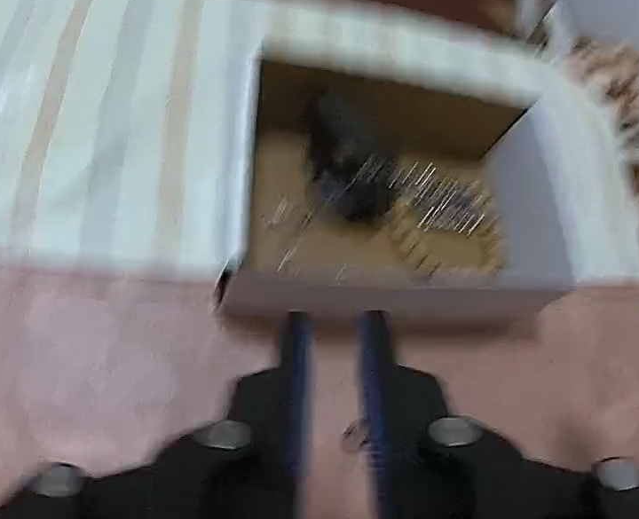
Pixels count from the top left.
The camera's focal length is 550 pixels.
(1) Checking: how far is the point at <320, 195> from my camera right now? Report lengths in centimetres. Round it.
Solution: 31 cm
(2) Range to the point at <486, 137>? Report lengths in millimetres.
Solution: 329 mm
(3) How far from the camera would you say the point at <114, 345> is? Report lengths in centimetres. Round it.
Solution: 25 cm
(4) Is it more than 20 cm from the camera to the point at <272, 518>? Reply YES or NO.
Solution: NO
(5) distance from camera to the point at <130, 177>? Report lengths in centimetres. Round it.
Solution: 28 cm
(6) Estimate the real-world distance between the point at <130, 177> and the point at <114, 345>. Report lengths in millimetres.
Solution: 93 mm
